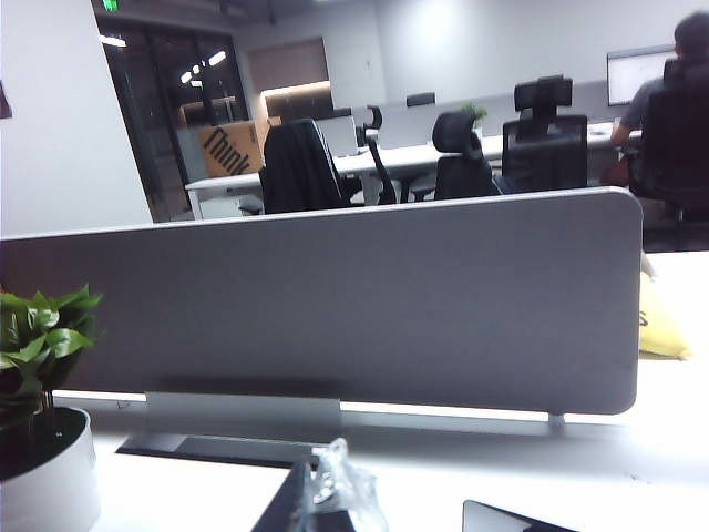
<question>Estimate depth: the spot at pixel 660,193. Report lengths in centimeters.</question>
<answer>about 294.5 cm</answer>
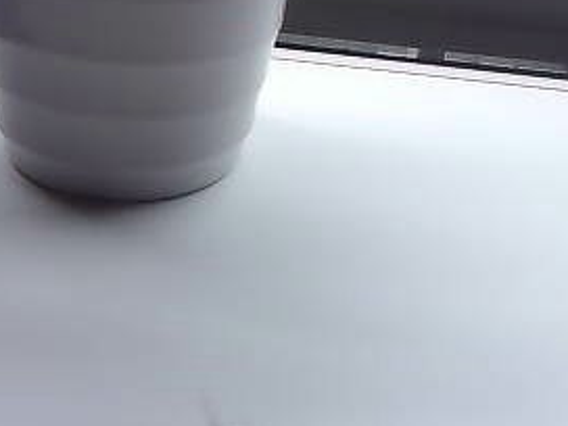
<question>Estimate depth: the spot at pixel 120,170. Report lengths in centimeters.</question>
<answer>about 42.5 cm</answer>
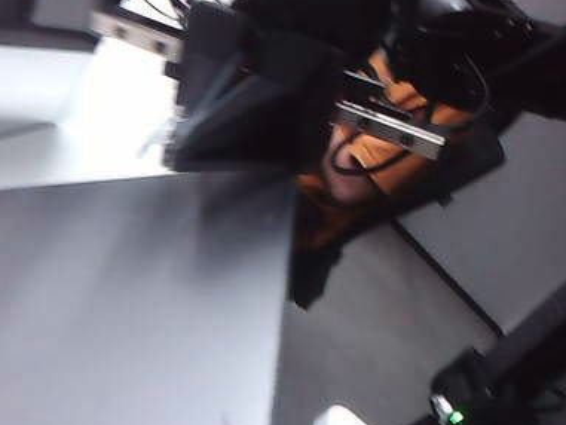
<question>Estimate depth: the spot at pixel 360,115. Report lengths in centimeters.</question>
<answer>about 29.5 cm</answer>
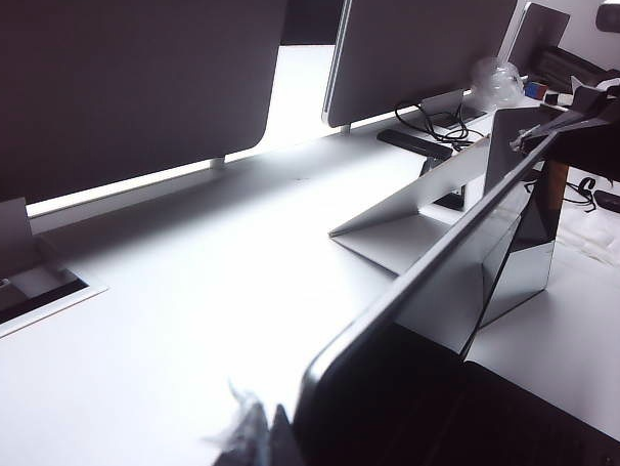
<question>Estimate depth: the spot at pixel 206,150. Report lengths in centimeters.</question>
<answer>about 68.6 cm</answer>
